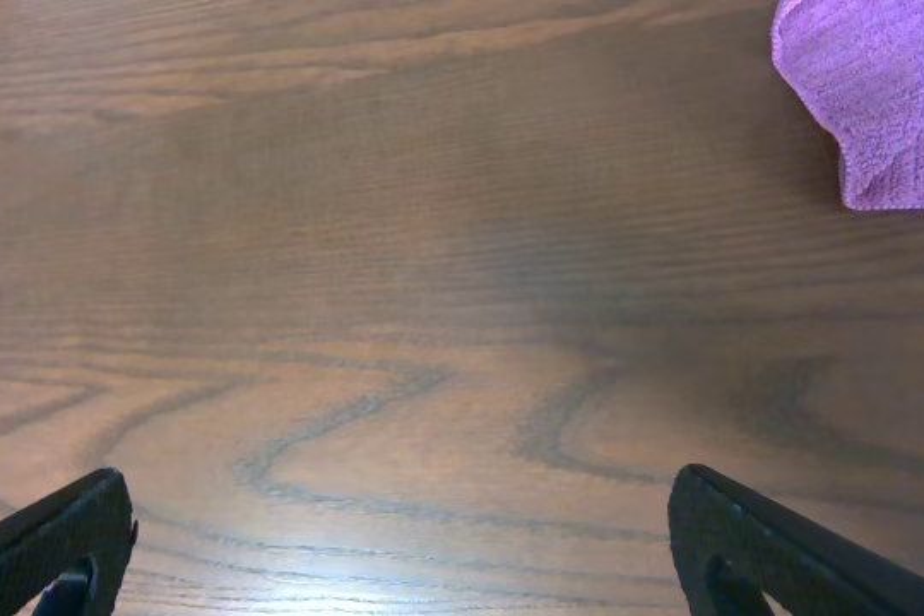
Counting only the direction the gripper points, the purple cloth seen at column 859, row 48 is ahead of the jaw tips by 199 millimetres.
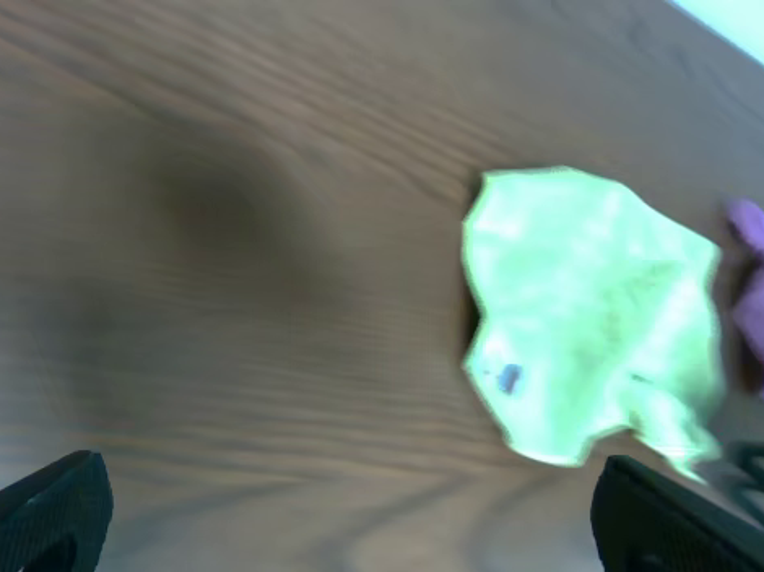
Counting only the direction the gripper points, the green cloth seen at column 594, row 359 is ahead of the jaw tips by 256 millimetres.
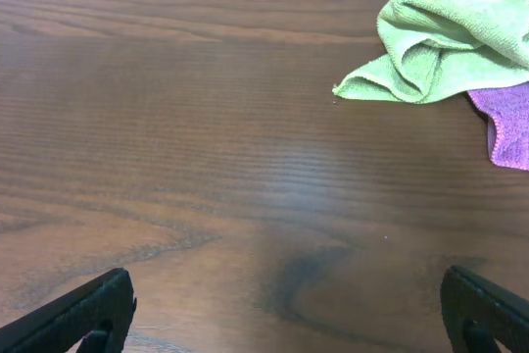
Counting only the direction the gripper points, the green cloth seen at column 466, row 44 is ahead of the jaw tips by 173 millimetres.
